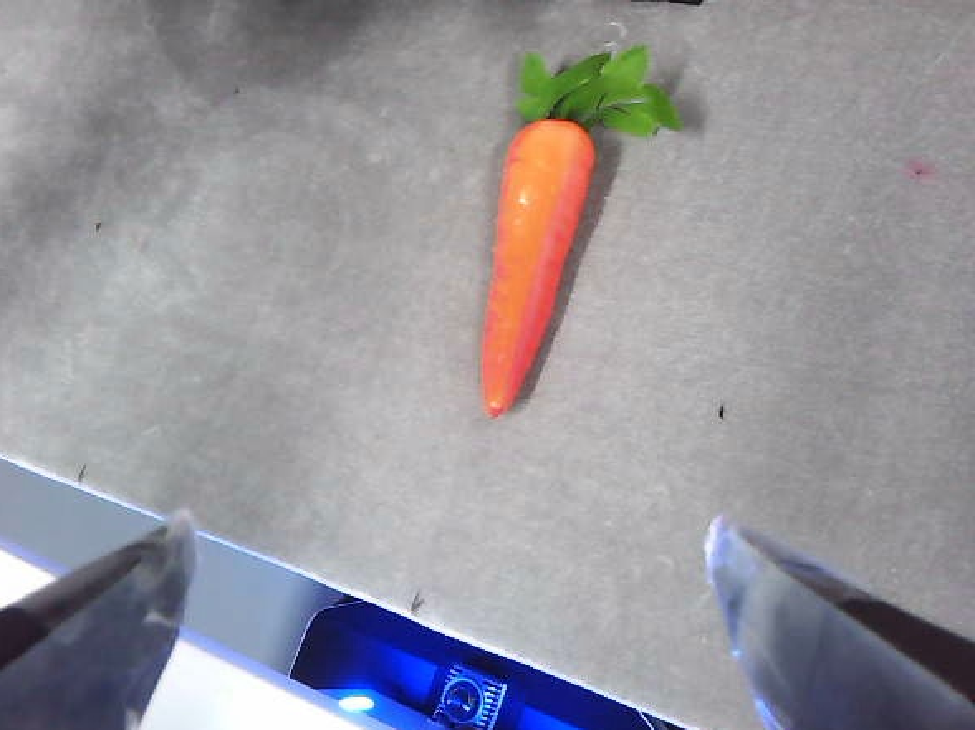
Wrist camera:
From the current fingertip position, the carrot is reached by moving 6.6 centimetres to the right, 7.9 centimetres up and 25.3 centimetres forward.
